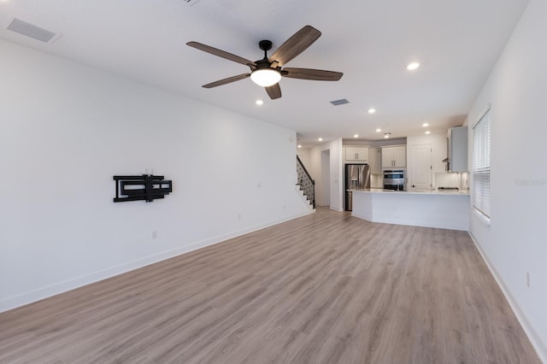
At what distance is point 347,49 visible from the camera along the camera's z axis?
2807 millimetres

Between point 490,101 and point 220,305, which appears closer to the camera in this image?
point 220,305

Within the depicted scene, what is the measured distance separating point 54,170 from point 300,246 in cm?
391

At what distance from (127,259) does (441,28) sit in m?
4.86

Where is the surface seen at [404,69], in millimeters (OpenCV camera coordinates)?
(1811, -1551, 3334)

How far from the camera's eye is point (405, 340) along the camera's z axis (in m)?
2.00

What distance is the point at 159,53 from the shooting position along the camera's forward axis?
290 cm

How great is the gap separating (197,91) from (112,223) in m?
2.49

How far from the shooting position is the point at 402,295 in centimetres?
276

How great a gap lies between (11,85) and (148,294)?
2.78 metres

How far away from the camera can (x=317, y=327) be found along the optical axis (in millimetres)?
2184

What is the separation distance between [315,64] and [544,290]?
3085 mm

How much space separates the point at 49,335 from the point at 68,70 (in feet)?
9.80

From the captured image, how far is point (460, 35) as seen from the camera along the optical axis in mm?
2557

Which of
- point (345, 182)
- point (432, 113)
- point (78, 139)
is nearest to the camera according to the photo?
point (78, 139)

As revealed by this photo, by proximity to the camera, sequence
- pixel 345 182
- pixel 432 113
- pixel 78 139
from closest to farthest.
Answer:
pixel 78 139 → pixel 432 113 → pixel 345 182

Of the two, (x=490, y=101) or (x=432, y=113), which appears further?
(x=432, y=113)

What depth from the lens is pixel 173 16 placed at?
2.25m

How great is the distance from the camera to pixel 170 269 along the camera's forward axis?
363 cm

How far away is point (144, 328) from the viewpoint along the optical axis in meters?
2.21

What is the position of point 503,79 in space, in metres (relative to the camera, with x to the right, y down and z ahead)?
(2.73, -1.21, 2.86)

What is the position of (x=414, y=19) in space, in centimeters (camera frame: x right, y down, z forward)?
(133, -154, 228)

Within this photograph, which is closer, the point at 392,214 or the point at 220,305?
the point at 220,305
